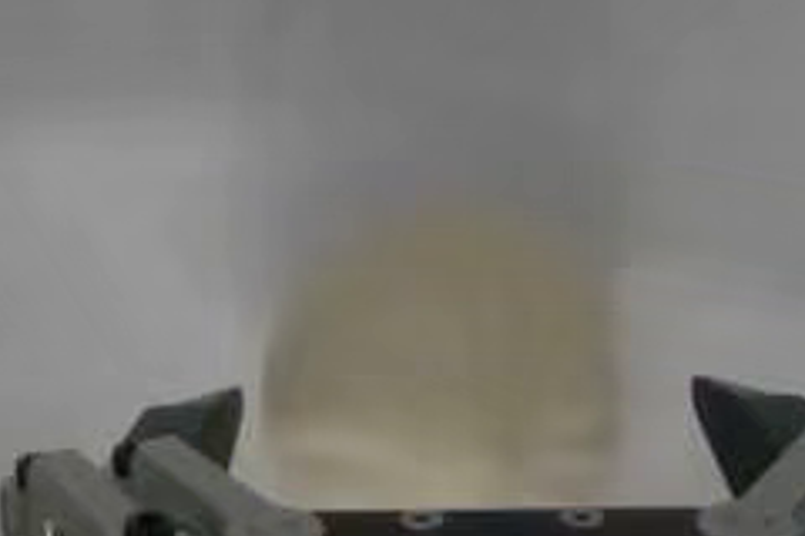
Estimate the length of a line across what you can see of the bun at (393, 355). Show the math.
True span ≈ 8.2 cm
Edge pixels: (266, 355), (615, 355)
Span in pixels = 615 - 266 = 349 px
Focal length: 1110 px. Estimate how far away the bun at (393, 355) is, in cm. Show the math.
Depth = focal length * true span / span in pixels = 1110 * 8.2 / 349 = 26.1 cm
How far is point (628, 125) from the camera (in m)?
0.256
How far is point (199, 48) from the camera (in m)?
0.243
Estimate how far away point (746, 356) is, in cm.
26.6
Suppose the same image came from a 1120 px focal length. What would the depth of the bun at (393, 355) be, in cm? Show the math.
Depth = focal length * true span / span in pixels = 1120 * 8.2 / 349 = 26.3 cm
